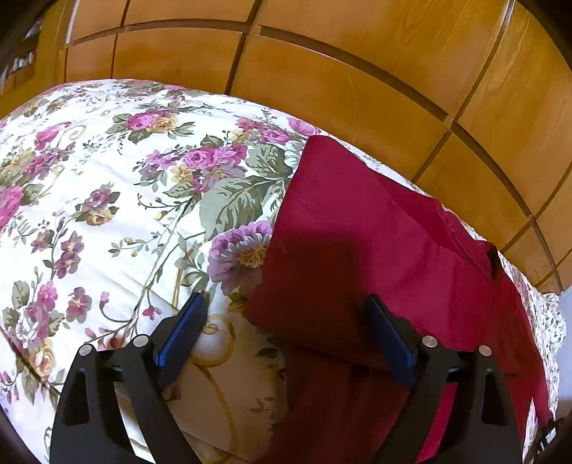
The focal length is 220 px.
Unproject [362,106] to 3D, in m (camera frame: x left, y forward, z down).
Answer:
(-0.130, 0.310, -0.224)

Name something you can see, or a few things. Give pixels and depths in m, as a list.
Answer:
- floral bedspread (107,214): 0.109 m
- dark red garment (357,250): 0.127 m

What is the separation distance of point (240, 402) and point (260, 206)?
0.127 metres

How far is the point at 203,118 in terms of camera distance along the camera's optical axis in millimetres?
206

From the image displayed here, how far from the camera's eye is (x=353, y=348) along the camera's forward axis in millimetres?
91

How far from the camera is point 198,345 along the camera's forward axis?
90mm

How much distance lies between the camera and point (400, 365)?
2.55 inches

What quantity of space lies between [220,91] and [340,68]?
0.226 m

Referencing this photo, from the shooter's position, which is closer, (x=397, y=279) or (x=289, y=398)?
(x=289, y=398)

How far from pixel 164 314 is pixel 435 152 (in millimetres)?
448

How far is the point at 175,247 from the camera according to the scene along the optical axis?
0.385 ft

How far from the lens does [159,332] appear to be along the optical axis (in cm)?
7.2

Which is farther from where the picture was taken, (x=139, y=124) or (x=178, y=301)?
(x=139, y=124)

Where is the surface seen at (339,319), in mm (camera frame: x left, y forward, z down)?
(-25, 97, 38)

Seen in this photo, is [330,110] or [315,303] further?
[330,110]

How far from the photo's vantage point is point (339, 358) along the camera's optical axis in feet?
0.298

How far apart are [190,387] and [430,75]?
0.464 metres

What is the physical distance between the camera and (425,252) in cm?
15.3
